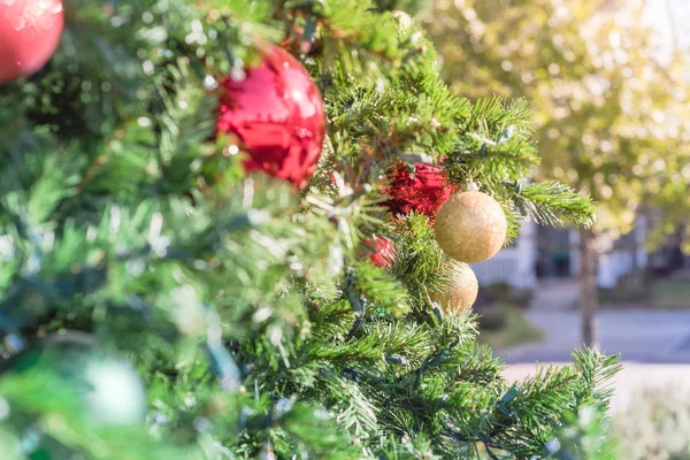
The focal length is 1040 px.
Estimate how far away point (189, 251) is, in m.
0.866
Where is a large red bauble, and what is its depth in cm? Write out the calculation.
Location: (275, 116)
Edge pixels: (258, 66), (299, 186)
Size in pixels = sqrt((299 - 258)^2 + (186 - 66)^2) = 127 px
True size: about 11.3 cm
Distance from the camera = focal length * true size / size in pixels = 1040 * 11.3 / 127 = 92.5 cm
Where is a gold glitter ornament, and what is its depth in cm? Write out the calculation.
Location: (470, 225)
Edge pixels: (470, 262), (472, 183)
Size in pixels = sqrt((472 - 470)^2 + (262 - 183)^2) = 79 px
True size: about 7.7 cm
Distance from the camera = focal length * true size / size in pixels = 1040 * 7.7 / 79 = 101.4 cm
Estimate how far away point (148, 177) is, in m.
0.884
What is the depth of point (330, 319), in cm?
99.0
